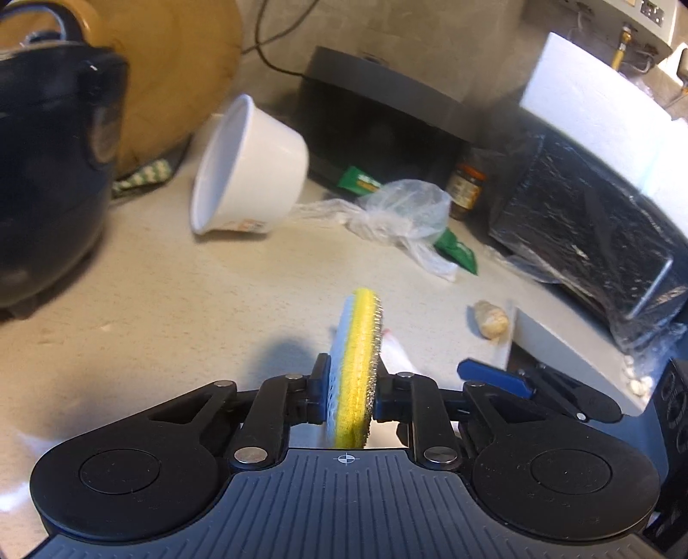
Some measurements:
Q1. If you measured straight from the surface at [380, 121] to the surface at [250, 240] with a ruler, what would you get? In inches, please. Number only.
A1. 10

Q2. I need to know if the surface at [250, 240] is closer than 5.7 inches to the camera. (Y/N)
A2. N.

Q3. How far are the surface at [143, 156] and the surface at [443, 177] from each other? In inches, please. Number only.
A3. 17

